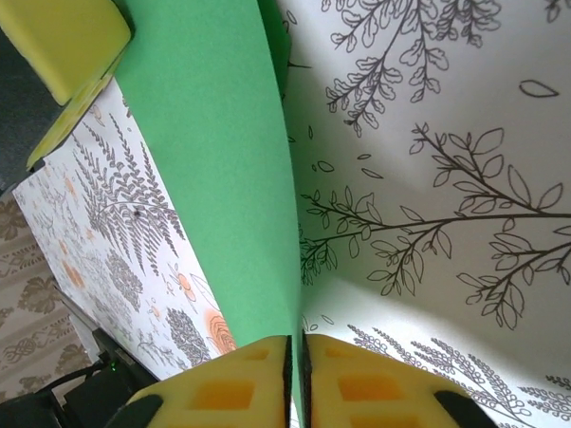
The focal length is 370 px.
The camera sees the sheet at (x=213, y=134) at a depth of 123 mm.
The distance of the sheet at (x=213, y=134) from point (x=565, y=396) is about 115 mm.
Point (x=75, y=320) appears at a camera distance of 607 mm.
The photo places point (x=424, y=221) at a depth of 84 mm.
Looking through the camera, point (x=525, y=344) is about 79 mm away.
